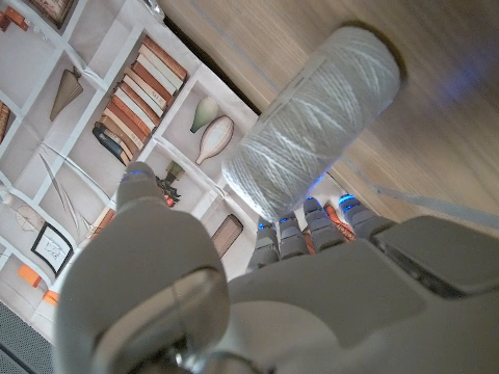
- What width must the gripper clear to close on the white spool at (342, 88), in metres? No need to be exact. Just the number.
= 0.05
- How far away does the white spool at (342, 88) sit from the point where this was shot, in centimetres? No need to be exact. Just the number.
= 12
